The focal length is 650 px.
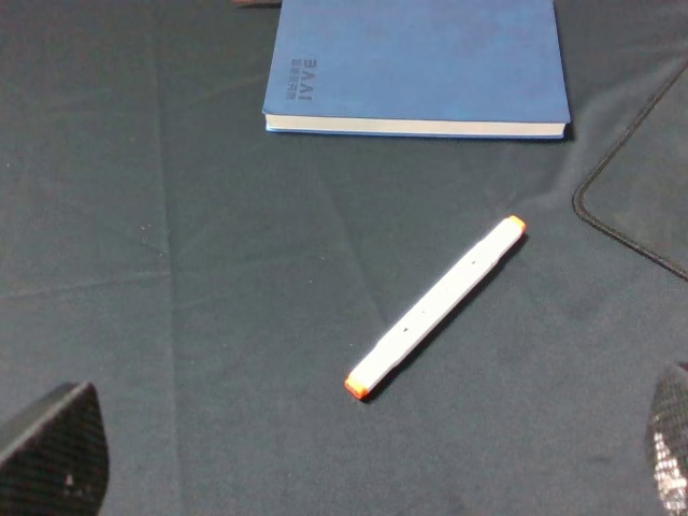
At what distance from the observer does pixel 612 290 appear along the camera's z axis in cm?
36.2

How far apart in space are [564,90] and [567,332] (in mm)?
151

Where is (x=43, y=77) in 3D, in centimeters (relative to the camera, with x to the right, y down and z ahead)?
(-22.7, -13.4, 50.3)

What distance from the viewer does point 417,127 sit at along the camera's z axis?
0.410 m

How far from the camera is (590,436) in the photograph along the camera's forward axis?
1.023ft

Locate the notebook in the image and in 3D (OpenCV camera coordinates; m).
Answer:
(418, 65), at (0.050, -0.123, 0.429)

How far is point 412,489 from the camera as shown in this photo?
1.002ft

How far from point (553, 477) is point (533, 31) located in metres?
0.286

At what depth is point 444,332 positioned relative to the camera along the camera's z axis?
0.348 metres

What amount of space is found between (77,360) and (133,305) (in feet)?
0.134

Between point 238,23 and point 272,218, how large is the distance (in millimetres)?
207

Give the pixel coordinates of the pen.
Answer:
(435, 307)

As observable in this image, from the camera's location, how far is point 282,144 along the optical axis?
1.435 ft

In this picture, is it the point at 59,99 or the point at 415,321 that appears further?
the point at 59,99

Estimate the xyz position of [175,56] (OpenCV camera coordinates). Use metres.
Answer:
(-0.128, -0.151, 0.506)

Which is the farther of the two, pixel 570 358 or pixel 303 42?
pixel 303 42

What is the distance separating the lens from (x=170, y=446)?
12.83 inches

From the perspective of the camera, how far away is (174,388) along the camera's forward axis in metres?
0.343
